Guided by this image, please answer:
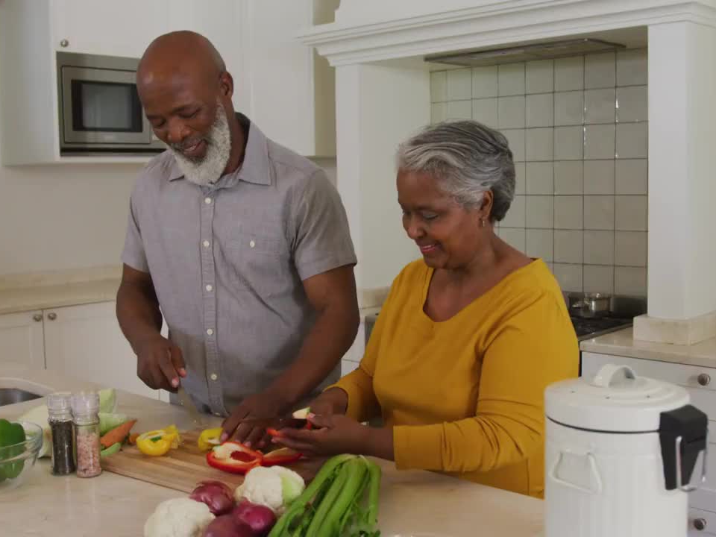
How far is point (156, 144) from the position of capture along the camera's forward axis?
431 centimetres

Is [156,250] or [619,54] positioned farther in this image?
[619,54]

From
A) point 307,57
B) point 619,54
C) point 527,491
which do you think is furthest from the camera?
point 307,57

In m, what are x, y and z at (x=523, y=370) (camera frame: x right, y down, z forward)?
(0.28, 0.17, 1.62)

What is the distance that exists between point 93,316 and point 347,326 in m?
2.23

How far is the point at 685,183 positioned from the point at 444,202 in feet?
4.69

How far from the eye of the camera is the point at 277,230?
2183 mm

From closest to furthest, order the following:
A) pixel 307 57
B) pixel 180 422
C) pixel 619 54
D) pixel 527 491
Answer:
1. pixel 527 491
2. pixel 180 422
3. pixel 619 54
4. pixel 307 57

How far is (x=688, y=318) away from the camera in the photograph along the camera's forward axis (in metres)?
2.95

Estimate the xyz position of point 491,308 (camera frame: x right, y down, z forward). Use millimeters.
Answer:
(234, 70, 1710)

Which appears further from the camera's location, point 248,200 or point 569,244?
point 569,244

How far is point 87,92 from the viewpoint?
403 cm

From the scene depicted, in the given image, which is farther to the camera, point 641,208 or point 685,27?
point 641,208

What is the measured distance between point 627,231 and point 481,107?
2.64 feet

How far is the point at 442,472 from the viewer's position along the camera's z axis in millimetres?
1731

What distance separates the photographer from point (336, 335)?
212 cm

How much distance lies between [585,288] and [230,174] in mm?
1880

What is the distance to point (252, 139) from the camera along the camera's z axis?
2190 mm

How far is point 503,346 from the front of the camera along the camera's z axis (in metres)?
1.64

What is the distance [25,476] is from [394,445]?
65 centimetres

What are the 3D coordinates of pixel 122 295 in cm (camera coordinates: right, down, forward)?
(-58, 7, 240)

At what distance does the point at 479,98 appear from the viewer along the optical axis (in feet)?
12.8

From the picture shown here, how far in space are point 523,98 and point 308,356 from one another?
2.02m
